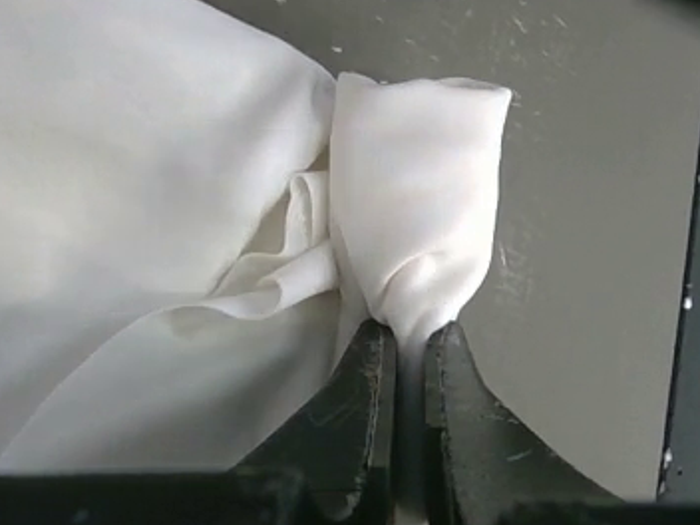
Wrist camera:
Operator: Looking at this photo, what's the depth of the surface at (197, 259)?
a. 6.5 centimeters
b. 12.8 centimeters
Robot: b. 12.8 centimeters
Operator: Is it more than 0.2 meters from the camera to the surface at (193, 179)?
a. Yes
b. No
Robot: b. No
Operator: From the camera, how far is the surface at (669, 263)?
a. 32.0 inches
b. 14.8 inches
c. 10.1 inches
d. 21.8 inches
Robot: c. 10.1 inches
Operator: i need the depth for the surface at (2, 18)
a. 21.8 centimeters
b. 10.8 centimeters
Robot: b. 10.8 centimeters
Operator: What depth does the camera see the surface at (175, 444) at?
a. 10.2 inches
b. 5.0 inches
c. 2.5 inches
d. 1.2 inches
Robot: b. 5.0 inches
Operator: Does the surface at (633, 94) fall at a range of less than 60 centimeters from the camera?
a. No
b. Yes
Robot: b. Yes
